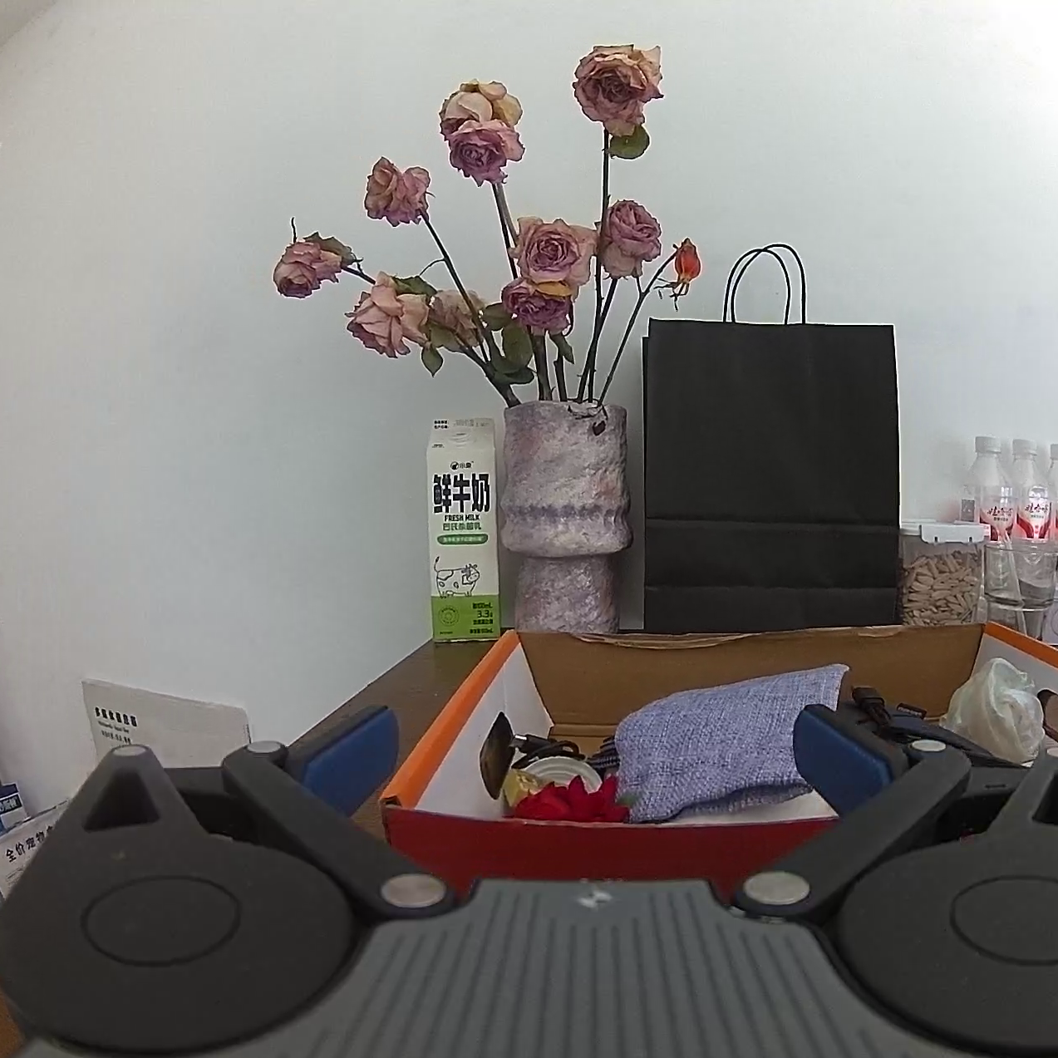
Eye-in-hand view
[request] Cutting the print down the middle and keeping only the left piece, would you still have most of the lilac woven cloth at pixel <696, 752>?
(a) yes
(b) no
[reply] b
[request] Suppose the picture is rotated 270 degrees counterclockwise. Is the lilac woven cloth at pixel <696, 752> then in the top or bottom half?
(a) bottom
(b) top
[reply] a
